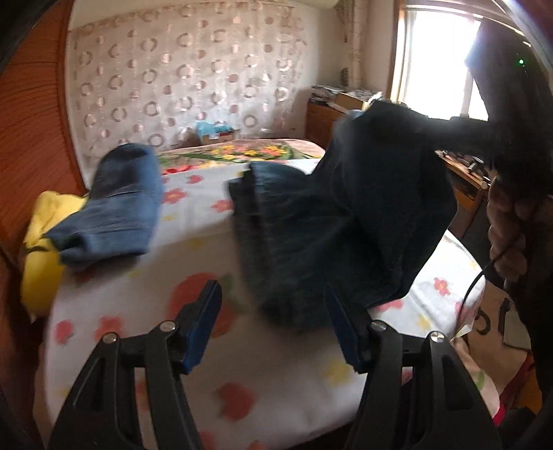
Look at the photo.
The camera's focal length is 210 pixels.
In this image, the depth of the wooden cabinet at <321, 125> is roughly 193.3 cm.
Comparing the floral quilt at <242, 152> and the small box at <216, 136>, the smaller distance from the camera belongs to the floral quilt.
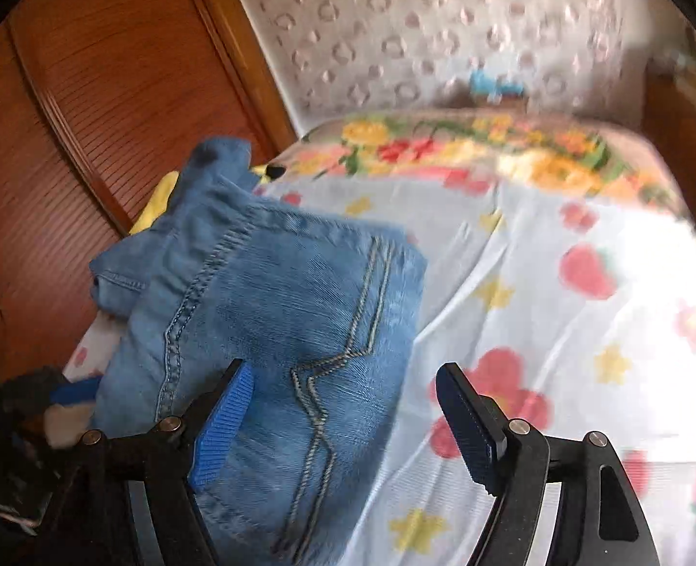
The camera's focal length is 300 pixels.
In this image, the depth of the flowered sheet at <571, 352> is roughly 14.1 cm.
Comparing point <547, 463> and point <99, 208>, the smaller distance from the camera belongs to point <547, 463>.
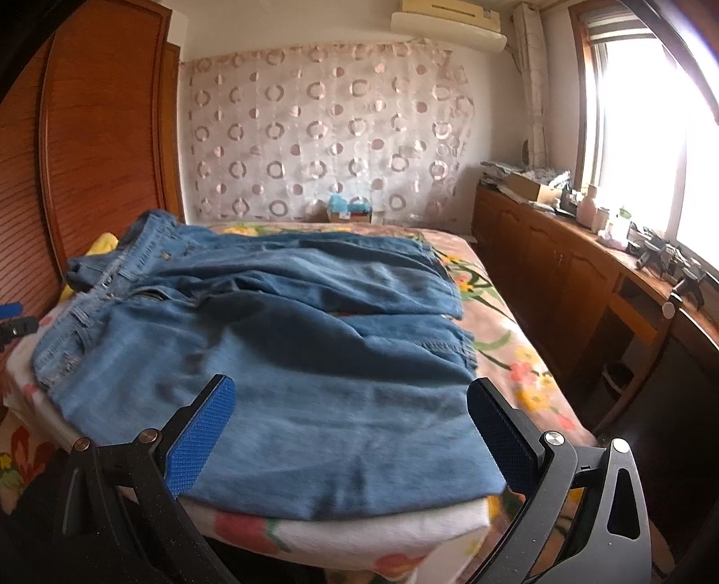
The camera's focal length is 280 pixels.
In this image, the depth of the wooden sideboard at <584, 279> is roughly 89.9 cm.
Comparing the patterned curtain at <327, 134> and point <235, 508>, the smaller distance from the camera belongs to point <235, 508>.
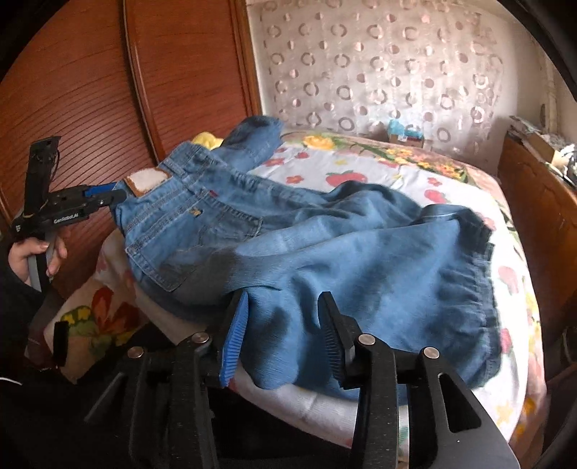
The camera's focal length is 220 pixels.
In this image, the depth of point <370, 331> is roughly 14.6 cm.
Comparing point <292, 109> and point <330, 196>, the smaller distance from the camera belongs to point <330, 196>.
